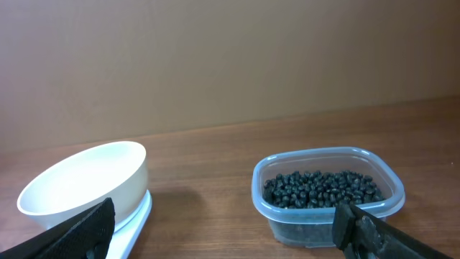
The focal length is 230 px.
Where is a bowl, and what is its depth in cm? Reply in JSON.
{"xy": [103, 173], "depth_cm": 40.7}
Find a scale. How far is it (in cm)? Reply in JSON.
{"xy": [126, 232], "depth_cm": 32.0}
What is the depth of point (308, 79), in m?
0.573
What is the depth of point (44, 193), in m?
0.343
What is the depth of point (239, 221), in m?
0.332
